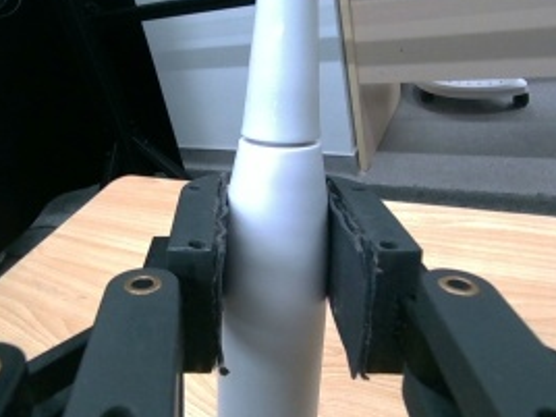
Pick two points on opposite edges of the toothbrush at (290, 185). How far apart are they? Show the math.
Actual size ≈ 1.9 cm
Opposite edges: (231, 183), (324, 187)
Size in pixels = √((324 - 231)² + (187 - 183)²) = 93 px
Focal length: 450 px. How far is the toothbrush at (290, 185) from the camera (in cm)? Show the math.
Distance from the camera = focal length · actual size / size in pixels = 450 · 1.9 / 93 = 9.2 cm
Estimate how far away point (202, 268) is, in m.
0.07
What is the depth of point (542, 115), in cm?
162.3
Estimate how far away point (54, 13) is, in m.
1.37
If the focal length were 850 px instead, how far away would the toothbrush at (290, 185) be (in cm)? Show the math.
Distance from the camera = focal length · actual size / size in pixels = 850 · 1.9 / 93 = 17.4 cm
